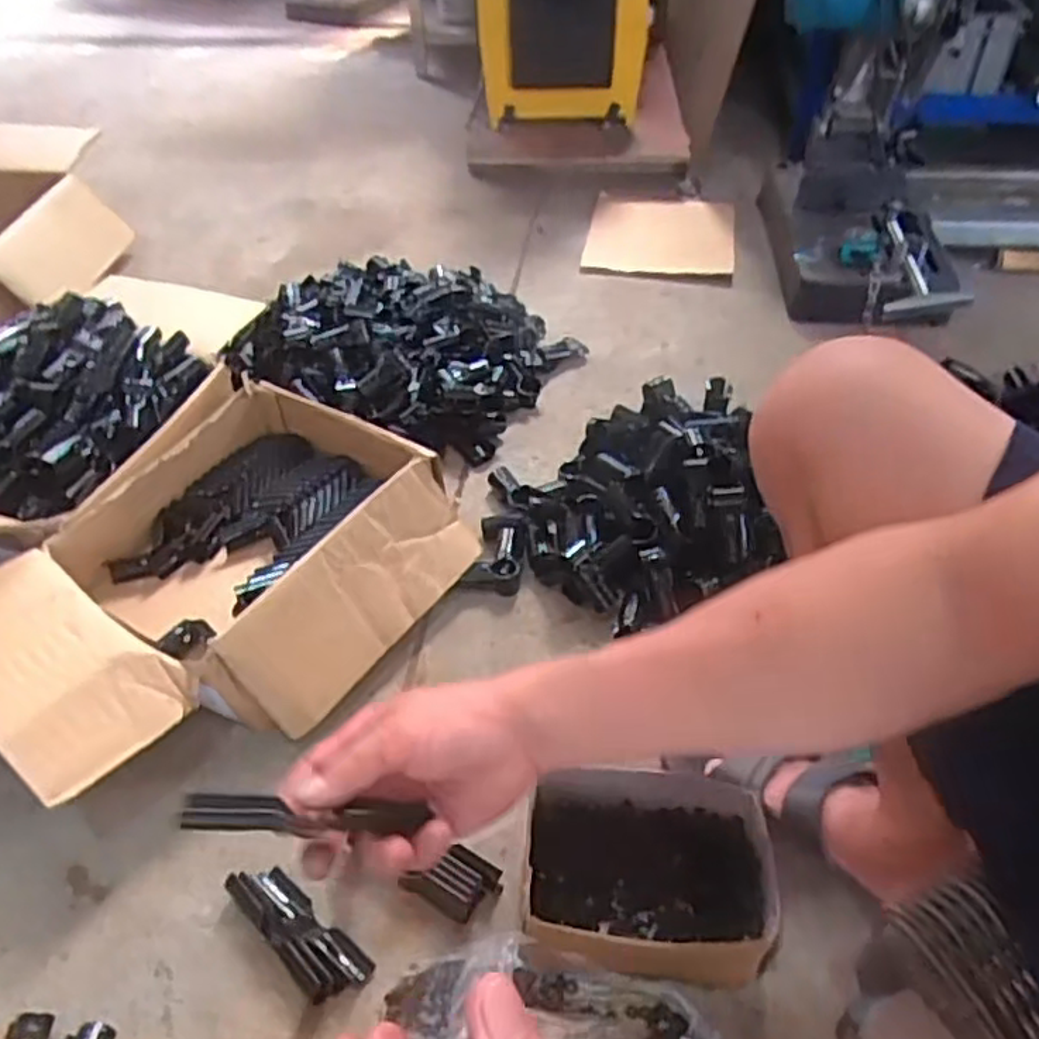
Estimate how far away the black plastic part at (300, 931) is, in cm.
68.9
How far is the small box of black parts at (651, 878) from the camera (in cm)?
68.4
